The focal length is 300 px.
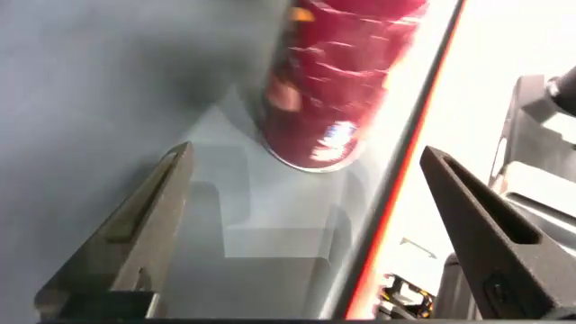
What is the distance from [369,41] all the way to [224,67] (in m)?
0.118

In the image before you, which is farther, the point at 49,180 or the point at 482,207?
the point at 49,180

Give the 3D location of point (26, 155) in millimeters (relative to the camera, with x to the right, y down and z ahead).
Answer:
(-134, -6, 149)

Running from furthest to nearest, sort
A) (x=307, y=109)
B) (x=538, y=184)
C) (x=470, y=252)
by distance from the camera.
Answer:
(x=538, y=184) > (x=307, y=109) > (x=470, y=252)

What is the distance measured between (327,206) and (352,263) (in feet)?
0.100

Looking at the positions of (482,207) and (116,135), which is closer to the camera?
(482,207)

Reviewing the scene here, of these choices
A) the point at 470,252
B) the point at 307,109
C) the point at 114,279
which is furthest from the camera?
the point at 307,109

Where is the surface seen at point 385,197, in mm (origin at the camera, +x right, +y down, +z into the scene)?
(53, 17, 160)

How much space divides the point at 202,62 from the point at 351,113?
11.6 cm

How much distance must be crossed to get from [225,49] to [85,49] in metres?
0.087

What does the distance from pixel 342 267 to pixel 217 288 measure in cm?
5.8

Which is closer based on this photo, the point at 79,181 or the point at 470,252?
the point at 470,252

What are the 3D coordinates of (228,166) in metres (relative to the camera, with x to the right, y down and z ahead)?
(-0.033, 0.000, 0.160)

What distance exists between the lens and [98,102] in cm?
16.9

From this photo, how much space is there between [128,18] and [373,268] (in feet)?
0.739

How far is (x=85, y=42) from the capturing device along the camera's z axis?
0.186 metres

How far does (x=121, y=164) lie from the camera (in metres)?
0.153

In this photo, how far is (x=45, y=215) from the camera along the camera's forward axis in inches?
5.36

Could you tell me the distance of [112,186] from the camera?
0.147 m

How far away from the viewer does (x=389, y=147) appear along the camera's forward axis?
0.579 ft

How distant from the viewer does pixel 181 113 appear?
0.173 m

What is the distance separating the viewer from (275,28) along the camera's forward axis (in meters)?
0.223

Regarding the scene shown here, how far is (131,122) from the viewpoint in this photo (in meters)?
0.166
